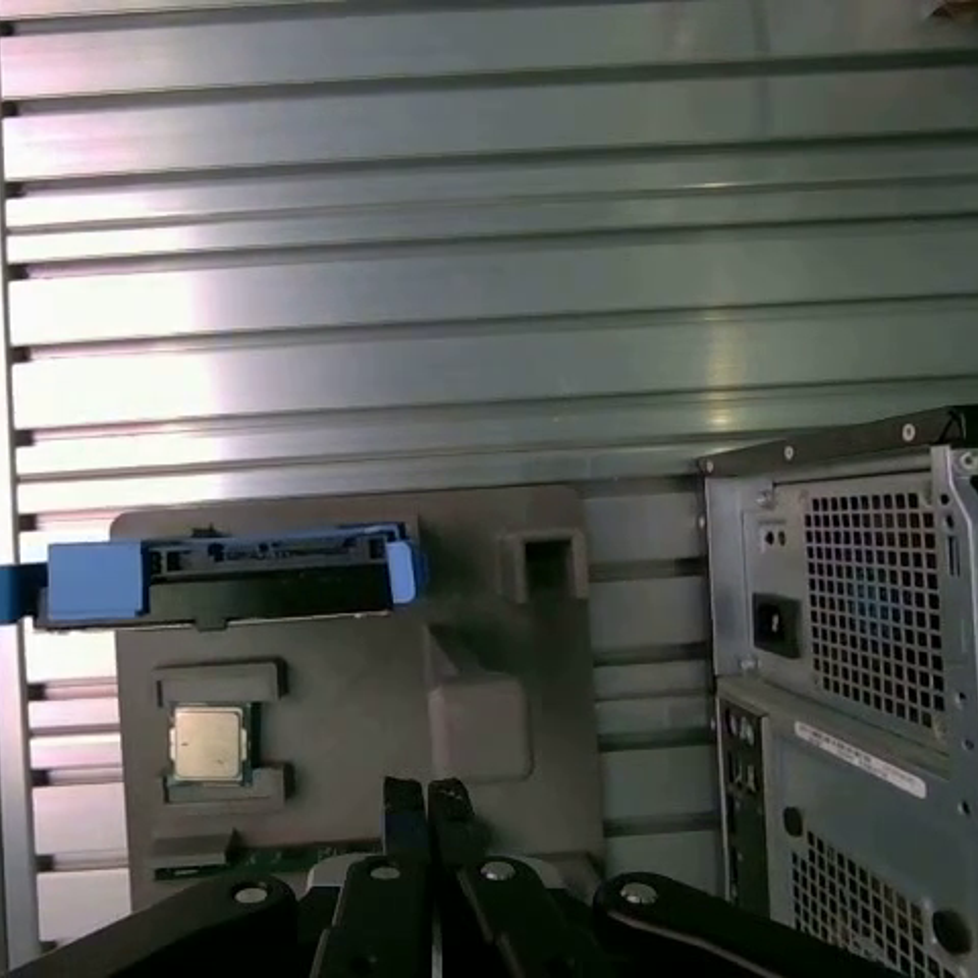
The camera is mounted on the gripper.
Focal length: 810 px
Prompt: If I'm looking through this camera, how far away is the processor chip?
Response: about 13.9 in

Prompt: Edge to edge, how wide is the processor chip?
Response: about 1.3 in

